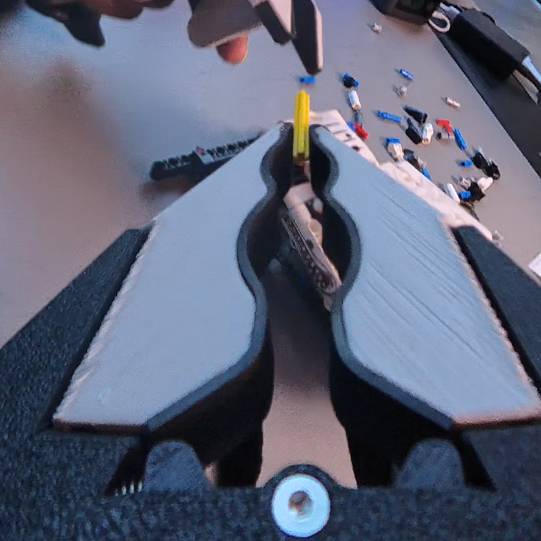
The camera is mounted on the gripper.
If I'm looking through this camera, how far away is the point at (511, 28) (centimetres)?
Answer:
312.1 centimetres
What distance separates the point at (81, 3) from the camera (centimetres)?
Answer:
24.8 centimetres
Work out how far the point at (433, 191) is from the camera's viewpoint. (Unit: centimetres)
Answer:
22.1 centimetres
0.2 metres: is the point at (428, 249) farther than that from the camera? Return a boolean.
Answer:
false
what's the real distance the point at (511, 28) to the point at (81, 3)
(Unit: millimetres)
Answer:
3735 millimetres
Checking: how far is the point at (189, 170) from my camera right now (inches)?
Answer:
10.7 inches
